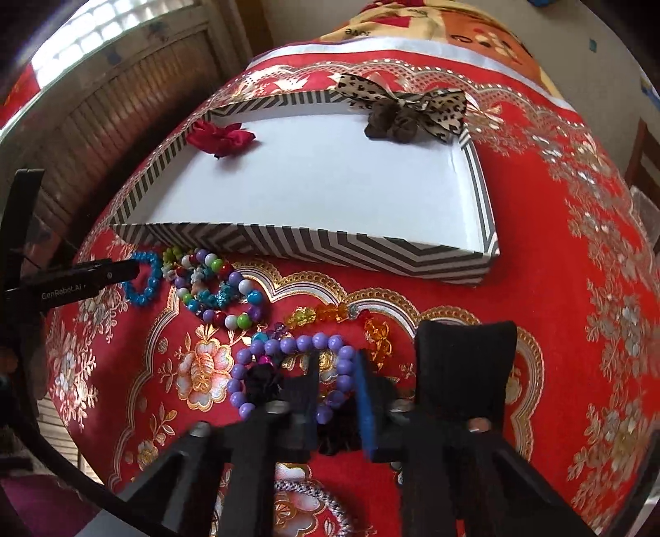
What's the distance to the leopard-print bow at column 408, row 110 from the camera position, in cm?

19.5 centimetres

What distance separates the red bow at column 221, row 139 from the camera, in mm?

234 millimetres

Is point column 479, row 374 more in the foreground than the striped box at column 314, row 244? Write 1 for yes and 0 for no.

1

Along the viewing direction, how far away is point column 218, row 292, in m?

0.165 metres

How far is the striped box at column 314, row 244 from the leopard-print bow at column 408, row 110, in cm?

18.4 centimetres

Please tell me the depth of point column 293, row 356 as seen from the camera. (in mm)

142 millimetres

